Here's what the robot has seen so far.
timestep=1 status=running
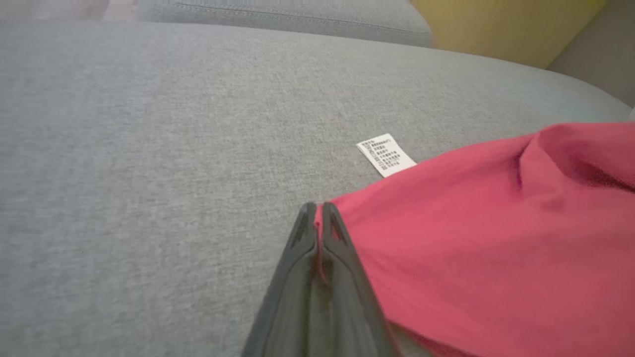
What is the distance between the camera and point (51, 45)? Around 6.0 inches
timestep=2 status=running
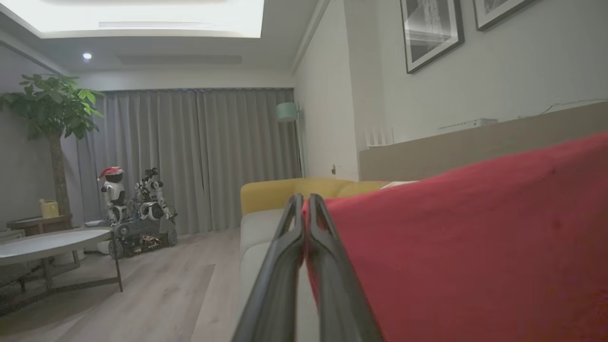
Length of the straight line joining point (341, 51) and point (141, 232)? Around 112.3 inches
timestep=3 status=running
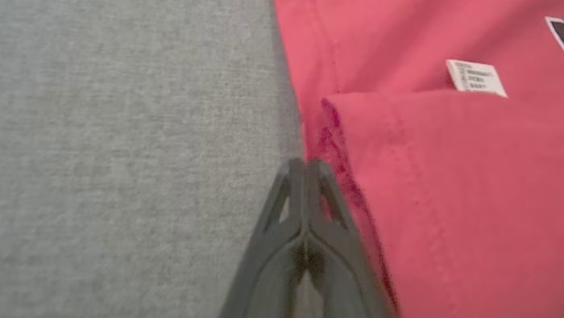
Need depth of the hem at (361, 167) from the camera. Around 4.2 inches
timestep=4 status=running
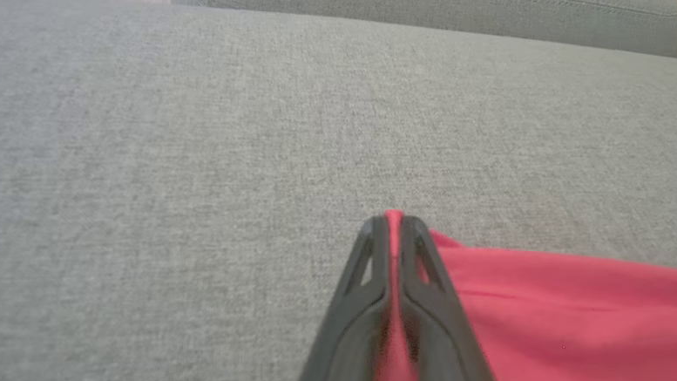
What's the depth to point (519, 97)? Around 7.4 inches
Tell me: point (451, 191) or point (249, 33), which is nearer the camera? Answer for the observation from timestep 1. Point (451, 191)
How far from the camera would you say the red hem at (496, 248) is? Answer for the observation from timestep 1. Around 4.2 inches
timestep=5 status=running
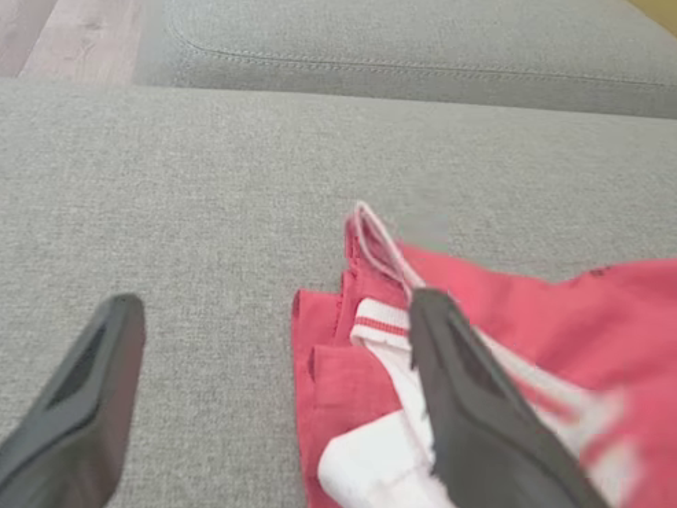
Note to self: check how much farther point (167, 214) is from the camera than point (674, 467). Around 4.2 inches
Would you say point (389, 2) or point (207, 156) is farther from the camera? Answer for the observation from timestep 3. Point (389, 2)
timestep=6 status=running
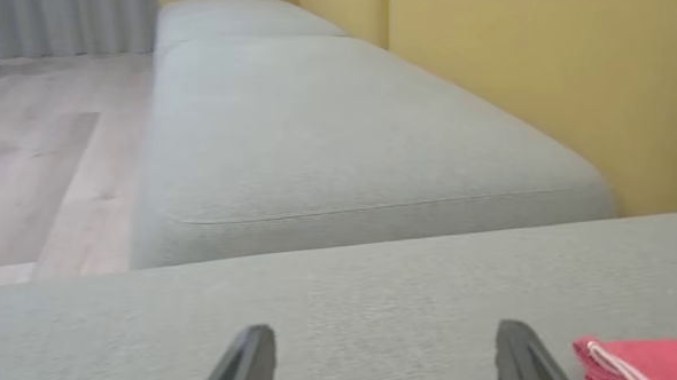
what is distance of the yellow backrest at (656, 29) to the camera Around 26.0 inches
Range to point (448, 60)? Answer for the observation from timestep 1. Around 10.5 inches
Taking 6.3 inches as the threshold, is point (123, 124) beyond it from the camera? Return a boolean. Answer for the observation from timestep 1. False
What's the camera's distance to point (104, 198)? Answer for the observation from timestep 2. Around 107.4 inches
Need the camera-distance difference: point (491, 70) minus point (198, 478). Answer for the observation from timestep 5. Around 16.5 inches
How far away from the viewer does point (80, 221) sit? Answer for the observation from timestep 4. Around 4.9 inches
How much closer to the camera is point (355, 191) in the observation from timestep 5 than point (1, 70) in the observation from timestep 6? 109.3 inches
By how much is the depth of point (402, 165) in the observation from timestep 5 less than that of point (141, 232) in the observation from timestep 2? 90.7 inches
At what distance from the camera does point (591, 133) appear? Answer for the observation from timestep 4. Around 6.8 inches
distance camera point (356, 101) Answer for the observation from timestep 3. Around 4.6 inches
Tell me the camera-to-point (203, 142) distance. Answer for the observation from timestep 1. Around 4.7 inches
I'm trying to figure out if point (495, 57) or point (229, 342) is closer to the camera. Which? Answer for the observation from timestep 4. Point (229, 342)
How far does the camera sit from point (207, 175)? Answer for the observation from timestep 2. Around 132.5 inches
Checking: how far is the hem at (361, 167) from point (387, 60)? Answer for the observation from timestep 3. Around 2.4 inches
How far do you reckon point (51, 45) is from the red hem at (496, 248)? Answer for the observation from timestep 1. Around 11.5 inches
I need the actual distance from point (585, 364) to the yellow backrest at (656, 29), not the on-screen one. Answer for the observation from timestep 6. Around 21.6 inches
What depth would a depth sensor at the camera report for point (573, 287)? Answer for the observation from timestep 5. Around 9.6 inches
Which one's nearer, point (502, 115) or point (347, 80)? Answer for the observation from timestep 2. Point (502, 115)
